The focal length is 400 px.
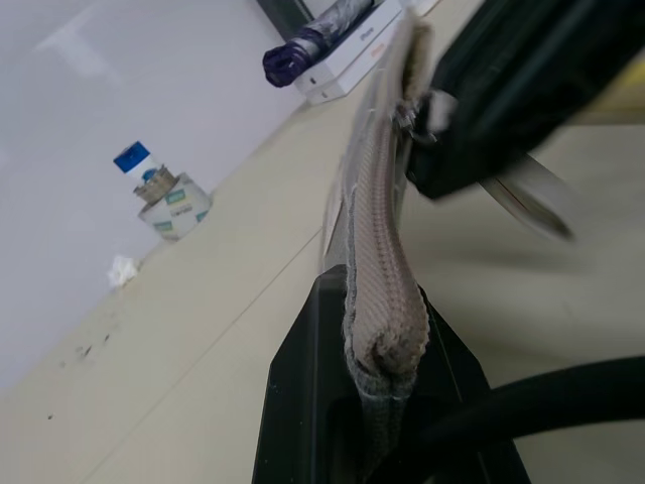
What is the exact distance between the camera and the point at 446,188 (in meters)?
0.097

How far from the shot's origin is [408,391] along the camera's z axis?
0.057m

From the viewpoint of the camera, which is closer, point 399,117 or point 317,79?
point 399,117

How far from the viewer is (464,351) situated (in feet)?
0.211

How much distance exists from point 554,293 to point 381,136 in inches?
4.21

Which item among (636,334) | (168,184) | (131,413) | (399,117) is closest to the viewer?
(399,117)

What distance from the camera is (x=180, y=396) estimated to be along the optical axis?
269 mm

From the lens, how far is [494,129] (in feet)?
0.264

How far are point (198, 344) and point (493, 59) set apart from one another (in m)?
0.287

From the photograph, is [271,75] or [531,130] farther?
[271,75]

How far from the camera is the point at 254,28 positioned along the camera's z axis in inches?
33.06

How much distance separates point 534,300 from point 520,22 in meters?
0.112

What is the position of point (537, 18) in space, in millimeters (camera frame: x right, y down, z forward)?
(40, -42, 73)

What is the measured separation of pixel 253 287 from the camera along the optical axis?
0.318m

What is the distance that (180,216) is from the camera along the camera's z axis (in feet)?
1.754

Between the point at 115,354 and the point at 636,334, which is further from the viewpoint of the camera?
the point at 115,354

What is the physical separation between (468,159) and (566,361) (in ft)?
0.291

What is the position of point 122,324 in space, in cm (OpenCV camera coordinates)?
(-22.7, 9.1, 45.3)

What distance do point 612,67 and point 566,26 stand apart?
0.012m

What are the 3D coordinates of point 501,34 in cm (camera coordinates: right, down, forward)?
(3.6, -4.2, 7.8)

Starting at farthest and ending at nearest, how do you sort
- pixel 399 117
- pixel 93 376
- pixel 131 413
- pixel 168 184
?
pixel 168 184, pixel 93 376, pixel 131 413, pixel 399 117

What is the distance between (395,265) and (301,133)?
51.0 cm

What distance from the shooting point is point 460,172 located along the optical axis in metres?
0.092
